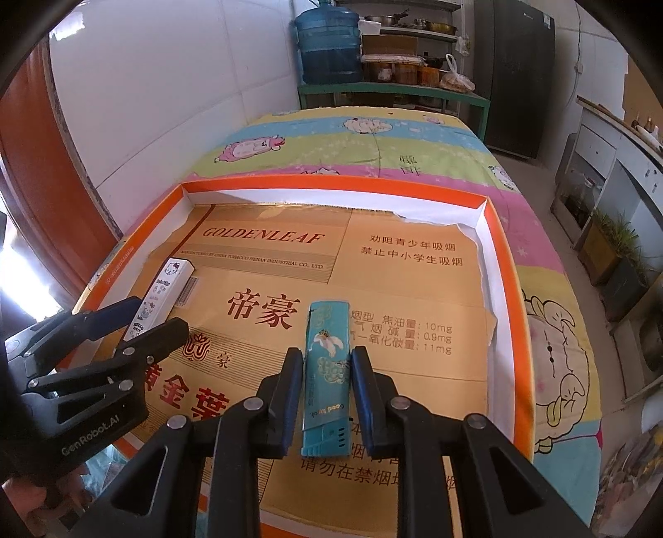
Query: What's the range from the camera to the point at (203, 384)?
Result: 127 mm
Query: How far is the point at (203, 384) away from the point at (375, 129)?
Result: 425 mm
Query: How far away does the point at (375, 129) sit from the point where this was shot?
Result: 361 mm
